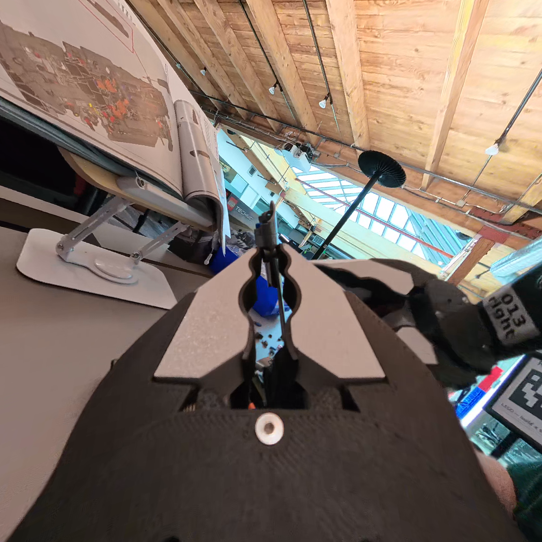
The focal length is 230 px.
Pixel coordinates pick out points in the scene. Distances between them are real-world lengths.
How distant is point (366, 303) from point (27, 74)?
342 mm

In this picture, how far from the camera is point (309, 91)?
4033 mm

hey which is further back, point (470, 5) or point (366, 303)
point (470, 5)

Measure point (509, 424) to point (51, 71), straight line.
1467 mm

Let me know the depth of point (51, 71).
200 mm

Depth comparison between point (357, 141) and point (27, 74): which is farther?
point (357, 141)

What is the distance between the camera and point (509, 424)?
848 mm

